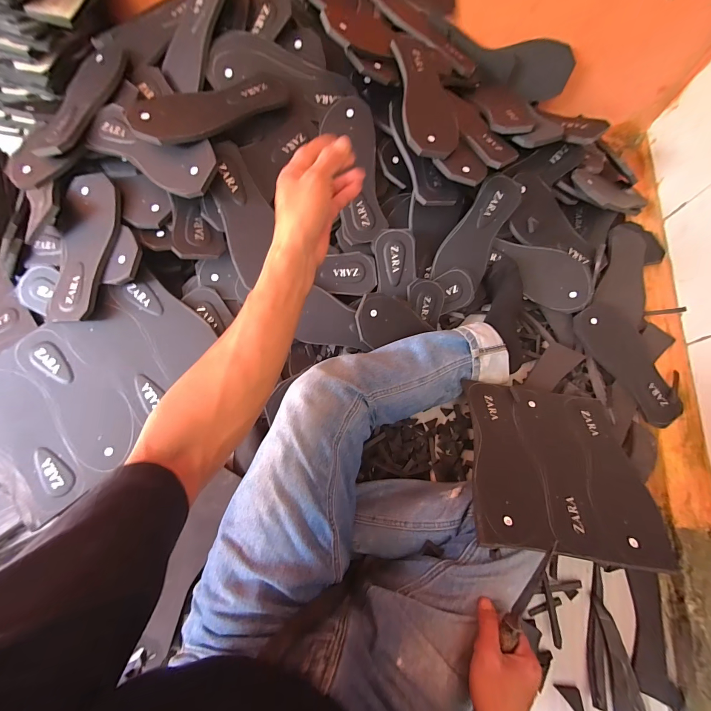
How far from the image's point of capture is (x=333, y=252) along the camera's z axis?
1.893 feet

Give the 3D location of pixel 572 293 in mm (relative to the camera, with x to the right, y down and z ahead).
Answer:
(420, -119, 591)

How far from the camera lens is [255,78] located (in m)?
0.525

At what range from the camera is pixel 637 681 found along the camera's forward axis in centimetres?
45.5

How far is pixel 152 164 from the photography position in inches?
18.76

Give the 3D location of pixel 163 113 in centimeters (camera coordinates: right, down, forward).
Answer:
(-29.3, -37.0, 46.7)

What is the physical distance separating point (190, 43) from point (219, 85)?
0.270 feet

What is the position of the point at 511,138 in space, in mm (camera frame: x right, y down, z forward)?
(294, -409, 576)

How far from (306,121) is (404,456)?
0.619 metres

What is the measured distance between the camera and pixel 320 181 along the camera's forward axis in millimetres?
265

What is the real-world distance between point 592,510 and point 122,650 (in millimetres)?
529

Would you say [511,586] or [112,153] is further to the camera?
[112,153]

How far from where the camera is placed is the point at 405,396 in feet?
1.578

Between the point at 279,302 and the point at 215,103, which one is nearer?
the point at 279,302

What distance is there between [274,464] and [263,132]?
547mm

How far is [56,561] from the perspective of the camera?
0.555 ft

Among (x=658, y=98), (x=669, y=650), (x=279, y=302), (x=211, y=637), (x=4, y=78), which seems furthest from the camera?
(x=658, y=98)

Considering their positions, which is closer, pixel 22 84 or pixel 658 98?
pixel 22 84

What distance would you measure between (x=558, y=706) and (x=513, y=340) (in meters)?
0.568

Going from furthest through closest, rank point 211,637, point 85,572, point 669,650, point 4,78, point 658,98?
point 658,98, point 4,78, point 669,650, point 211,637, point 85,572

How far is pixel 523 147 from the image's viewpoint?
0.564m

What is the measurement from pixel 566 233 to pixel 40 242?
3.133 feet

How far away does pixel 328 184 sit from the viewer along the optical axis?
0.271m
